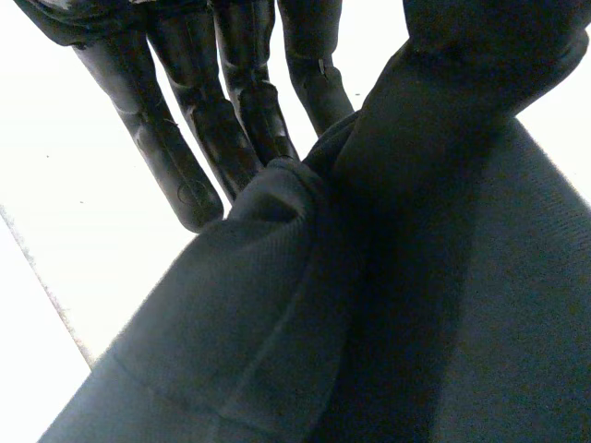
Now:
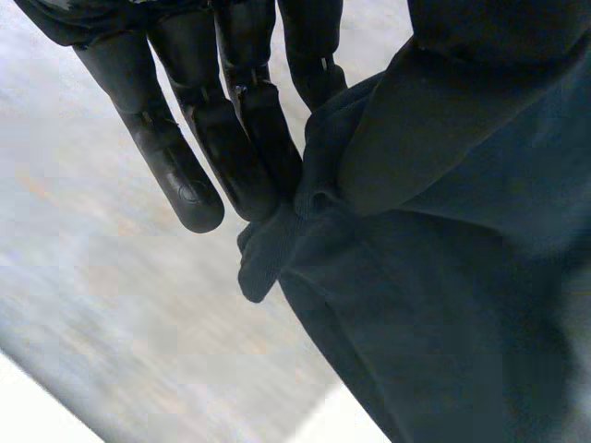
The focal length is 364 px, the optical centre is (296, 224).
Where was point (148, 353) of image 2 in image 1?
[141, 291]
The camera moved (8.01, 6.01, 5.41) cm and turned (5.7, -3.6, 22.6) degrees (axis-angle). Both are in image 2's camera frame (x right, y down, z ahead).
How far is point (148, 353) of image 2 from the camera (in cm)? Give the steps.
Same point in image 1: (141, 291)
Lens distortion: small
With the camera's turn undone = (141, 291) rotated by (-5.7, 3.6, -22.6) degrees = (207, 378)
Disparity in x = 207 − 148 = 59 px
Pixels from centre = 207 − 296 = -89 px
Depth = (focal length × move right − pixels from centre × move ahead) ÷ disparity = (364 × 8.01 − (-89) × 5.41) ÷ 59 = (2915.64 − (-481.49)) ÷ 59 = 3397.13 ÷ 59 = 57.6 cm
